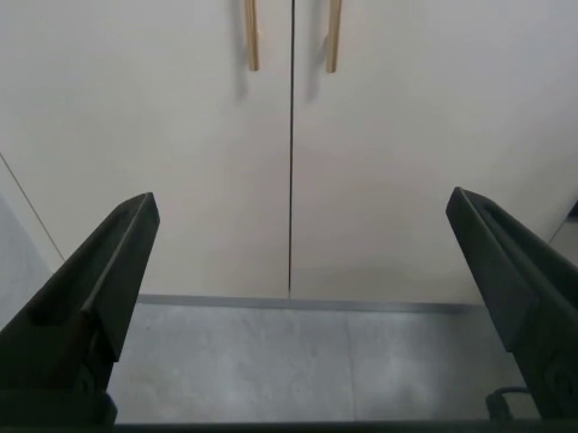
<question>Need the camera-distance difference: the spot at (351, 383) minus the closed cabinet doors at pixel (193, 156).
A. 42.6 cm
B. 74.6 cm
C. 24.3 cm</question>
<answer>C</answer>
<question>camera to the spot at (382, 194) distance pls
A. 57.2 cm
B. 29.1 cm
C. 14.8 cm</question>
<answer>A</answer>
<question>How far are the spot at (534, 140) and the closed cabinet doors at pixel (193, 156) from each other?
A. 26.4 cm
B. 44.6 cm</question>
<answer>B</answer>
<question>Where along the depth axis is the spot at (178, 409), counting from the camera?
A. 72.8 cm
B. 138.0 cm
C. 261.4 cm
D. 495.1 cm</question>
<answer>A</answer>
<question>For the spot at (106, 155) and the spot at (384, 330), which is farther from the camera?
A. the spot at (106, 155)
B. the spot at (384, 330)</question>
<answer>B</answer>
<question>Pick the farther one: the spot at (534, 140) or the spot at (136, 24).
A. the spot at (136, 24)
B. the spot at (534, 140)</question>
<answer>B</answer>
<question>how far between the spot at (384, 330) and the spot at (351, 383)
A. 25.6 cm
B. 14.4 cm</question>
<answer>B</answer>
